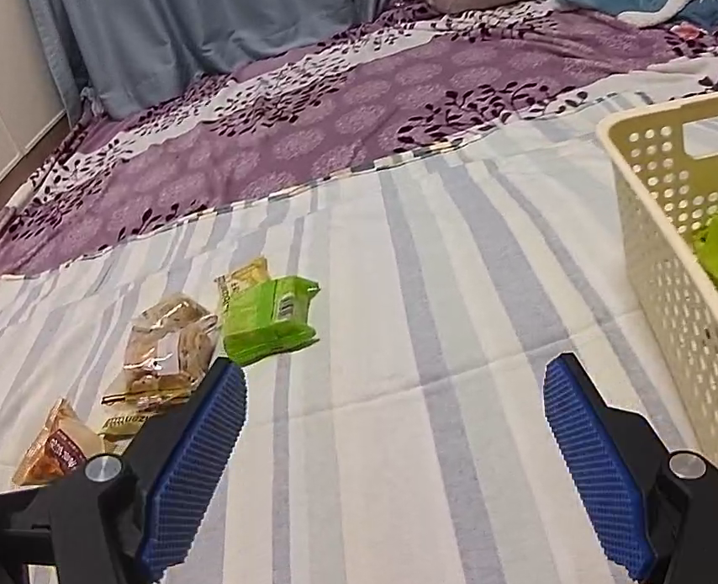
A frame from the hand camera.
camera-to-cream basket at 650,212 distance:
200 mm.
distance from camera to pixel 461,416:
283 mm.
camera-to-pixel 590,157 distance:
458 mm.
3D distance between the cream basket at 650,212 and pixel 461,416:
150 mm.
